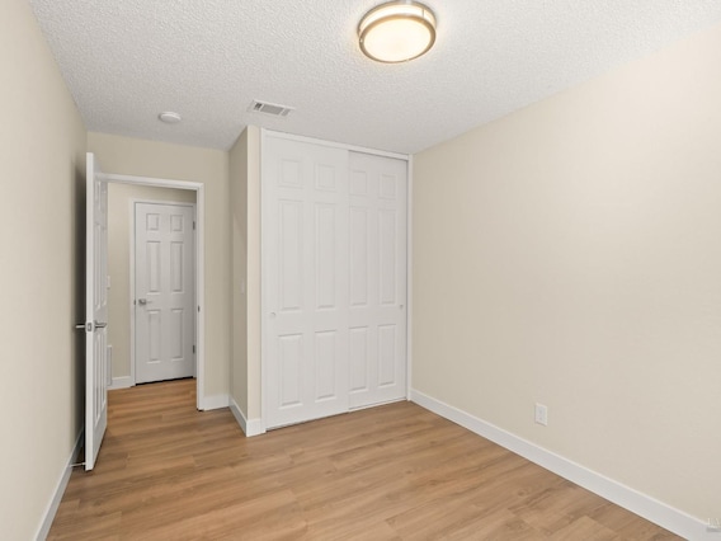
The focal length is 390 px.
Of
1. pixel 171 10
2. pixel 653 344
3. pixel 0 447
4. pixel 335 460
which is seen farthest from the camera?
pixel 335 460

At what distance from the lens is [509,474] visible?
8.43 ft

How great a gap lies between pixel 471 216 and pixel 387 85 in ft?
4.35

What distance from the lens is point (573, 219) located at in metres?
2.53

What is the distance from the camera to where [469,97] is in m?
2.62

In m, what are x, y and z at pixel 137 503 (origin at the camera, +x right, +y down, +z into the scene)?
(-1.26, 1.32, 2.15)

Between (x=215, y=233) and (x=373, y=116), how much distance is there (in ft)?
6.12

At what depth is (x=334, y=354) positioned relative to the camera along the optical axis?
11.6 ft

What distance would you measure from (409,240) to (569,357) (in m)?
1.85

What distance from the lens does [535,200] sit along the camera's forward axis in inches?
109

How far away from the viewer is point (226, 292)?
373 cm

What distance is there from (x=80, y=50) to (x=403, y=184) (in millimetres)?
2753

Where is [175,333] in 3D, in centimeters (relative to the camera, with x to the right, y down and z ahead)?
(-223, 76, 460)

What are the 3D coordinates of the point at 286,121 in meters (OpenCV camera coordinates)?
(-0.58, -1.16, 3.00)

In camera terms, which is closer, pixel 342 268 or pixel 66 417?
pixel 66 417

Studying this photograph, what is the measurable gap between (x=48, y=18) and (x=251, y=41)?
2.97ft

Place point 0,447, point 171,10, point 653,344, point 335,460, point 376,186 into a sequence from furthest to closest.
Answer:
point 376,186 → point 335,460 → point 653,344 → point 171,10 → point 0,447

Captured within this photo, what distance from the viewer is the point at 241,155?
128 inches

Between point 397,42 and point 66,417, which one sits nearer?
point 397,42

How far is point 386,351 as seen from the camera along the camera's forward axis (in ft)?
12.7

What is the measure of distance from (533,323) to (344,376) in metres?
1.70

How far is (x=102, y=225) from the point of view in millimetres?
2888

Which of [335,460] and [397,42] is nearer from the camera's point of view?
[397,42]
